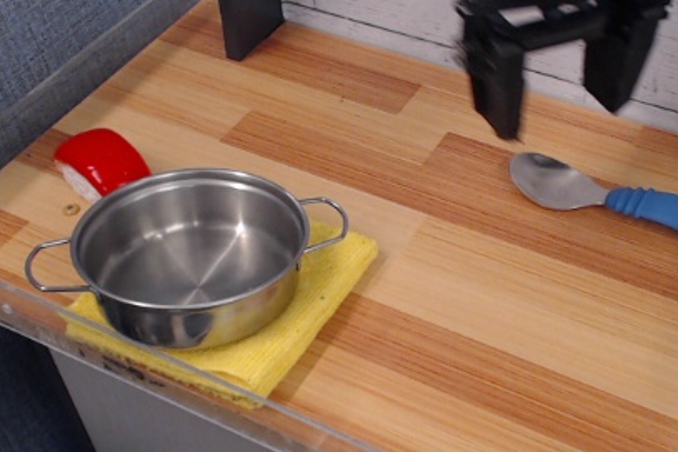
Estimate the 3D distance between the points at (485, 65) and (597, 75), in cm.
7.3
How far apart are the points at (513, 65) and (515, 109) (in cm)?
2.3
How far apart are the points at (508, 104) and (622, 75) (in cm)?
5.7
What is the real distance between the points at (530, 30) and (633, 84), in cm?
6.1
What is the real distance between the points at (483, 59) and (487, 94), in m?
0.030
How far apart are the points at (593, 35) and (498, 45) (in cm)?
5.3
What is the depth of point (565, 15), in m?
0.422
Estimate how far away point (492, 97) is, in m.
0.415
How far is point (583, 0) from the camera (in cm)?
40.0
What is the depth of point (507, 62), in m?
0.402
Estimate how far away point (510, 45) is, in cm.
39.9
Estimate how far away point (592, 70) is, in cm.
46.1
